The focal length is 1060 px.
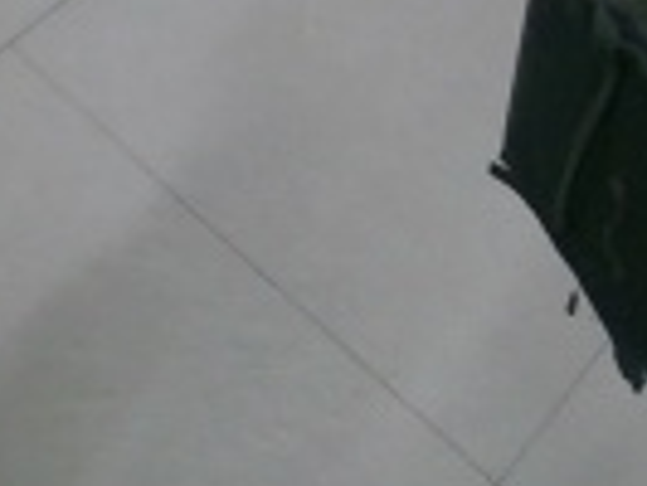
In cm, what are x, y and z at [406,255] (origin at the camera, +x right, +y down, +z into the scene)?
(1.1, 0.1, 15.4)

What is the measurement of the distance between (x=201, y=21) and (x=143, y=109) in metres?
0.019

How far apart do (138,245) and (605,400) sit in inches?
2.59

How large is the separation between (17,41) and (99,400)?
0.057m

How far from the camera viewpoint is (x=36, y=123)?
0.497 feet

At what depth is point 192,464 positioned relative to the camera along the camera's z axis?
0.450 feet

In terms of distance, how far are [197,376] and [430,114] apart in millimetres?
54

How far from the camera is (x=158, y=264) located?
14.7 cm

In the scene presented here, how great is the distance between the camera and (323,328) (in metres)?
0.148

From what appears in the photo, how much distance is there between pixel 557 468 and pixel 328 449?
30 millimetres

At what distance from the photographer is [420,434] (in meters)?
0.145

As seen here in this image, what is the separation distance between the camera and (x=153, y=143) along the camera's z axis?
0.154 metres

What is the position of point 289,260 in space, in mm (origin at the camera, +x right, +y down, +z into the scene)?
(-5, 2, 151)

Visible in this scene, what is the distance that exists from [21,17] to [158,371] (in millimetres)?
60

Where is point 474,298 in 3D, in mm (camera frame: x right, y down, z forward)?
(20, 7, 153)

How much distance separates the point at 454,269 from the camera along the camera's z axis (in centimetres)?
15.5

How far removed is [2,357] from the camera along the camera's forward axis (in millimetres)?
138

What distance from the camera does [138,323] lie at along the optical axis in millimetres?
143

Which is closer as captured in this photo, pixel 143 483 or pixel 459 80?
pixel 143 483
